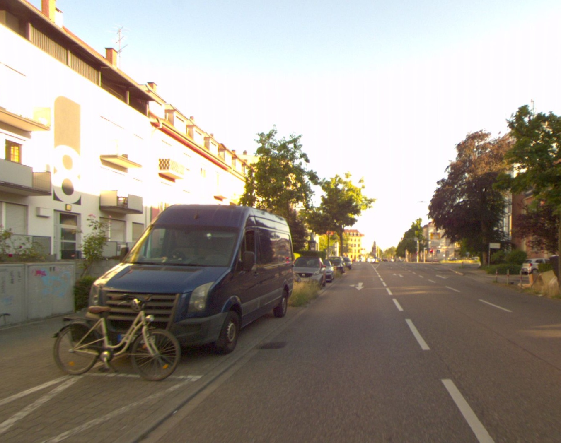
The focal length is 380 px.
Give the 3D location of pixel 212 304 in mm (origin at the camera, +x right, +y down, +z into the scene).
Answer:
(-907, 1226, 5794)

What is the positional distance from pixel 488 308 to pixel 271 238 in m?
7.16

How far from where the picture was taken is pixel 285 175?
13.7 m

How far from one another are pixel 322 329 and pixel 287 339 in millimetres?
1191

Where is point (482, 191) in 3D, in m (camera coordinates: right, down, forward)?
(24.51, -3.83, 41.84)

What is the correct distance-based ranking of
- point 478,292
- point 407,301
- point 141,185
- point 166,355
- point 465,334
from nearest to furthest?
point 166,355 < point 465,334 < point 407,301 < point 478,292 < point 141,185

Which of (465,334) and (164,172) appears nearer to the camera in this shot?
(465,334)

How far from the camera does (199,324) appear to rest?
220 inches

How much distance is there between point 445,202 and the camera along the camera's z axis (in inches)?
1799

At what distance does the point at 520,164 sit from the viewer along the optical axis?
47.4 feet

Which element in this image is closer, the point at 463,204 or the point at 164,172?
the point at 164,172

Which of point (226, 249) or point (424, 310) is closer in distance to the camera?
point (226, 249)

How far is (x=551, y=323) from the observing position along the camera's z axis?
7.93m

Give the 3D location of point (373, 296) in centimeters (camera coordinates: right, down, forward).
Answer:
(383, 304, 1477)

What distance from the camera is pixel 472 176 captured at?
43.3 metres

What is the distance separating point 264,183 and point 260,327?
5446 mm

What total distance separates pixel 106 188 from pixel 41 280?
50.7 feet

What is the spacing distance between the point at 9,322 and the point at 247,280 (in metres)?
5.23

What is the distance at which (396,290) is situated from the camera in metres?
16.4

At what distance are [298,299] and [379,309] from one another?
2.65 meters

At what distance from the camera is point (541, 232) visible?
19144mm

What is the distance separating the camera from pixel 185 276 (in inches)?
247

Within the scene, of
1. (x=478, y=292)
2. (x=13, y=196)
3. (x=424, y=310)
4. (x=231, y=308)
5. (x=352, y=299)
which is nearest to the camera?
(x=231, y=308)
